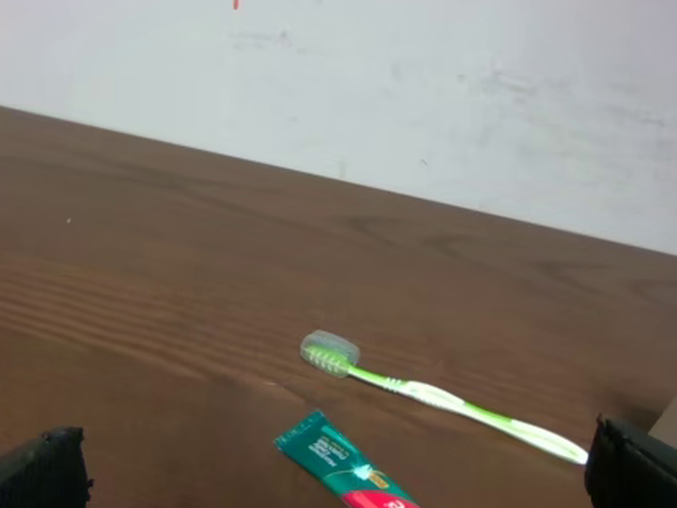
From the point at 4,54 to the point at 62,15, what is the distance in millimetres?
97

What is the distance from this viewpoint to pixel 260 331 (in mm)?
373

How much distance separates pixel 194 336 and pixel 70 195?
9.10 inches

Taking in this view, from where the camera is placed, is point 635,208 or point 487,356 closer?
point 487,356

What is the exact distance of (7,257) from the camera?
39.4 centimetres

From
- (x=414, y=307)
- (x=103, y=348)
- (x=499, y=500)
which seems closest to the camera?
(x=499, y=500)

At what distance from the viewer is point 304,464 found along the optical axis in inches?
11.08

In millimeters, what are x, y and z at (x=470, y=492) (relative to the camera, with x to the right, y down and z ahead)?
(73, 132, 290)

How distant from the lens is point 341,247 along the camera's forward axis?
496mm

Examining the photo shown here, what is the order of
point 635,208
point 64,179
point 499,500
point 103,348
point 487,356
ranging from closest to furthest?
1. point 499,500
2. point 103,348
3. point 487,356
4. point 64,179
5. point 635,208

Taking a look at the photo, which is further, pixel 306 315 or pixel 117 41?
pixel 117 41

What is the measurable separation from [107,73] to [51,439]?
2.005 feet

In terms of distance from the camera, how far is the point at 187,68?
0.589m

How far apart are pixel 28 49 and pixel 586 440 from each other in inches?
26.87

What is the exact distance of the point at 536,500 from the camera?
29.4 cm

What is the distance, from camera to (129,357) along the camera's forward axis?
329 millimetres

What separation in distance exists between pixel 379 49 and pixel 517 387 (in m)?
0.365

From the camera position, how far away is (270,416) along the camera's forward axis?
0.310 meters

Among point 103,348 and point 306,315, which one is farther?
point 306,315

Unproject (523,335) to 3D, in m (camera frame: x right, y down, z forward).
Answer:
(0.150, 0.066, 0.429)

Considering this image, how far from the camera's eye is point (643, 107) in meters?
0.547

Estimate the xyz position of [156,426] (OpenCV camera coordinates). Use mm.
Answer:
(-102, 96, 290)

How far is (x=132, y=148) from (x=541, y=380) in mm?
493
